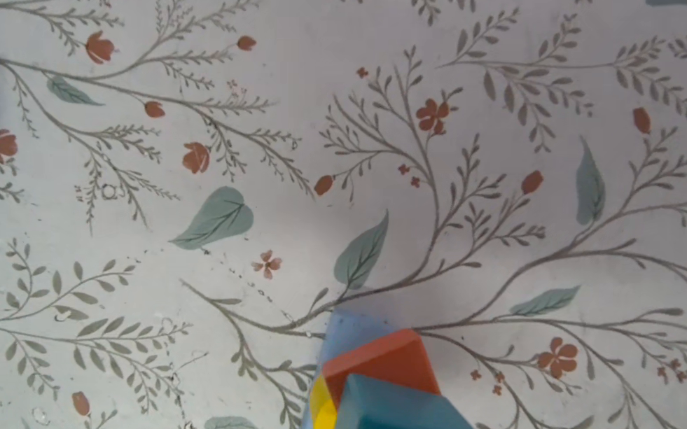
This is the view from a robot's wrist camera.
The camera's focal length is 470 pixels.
Say the depth of pixel (496, 75). In millimetres, please. Reply in plain English.
Answer:
The camera depth at pixel (496, 75) is 202 millimetres.
How far from pixel (91, 120) is pixel (496, 75) in millimetres? Reply in plain English.
Answer:
Going straight from pixel (496, 75) to pixel (91, 120) covers 164 millimetres.
How much distance separates the camera from pixel (615, 244) in millimetres? Reply in plain English.
Answer:
The distance between the camera and pixel (615, 244) comes out to 206 millimetres.
What's the depth of pixel (91, 120) in this frame in millimetres? Reply in plain English.
Answer:
From where the picture was taken, pixel (91, 120) is about 182 millimetres away.
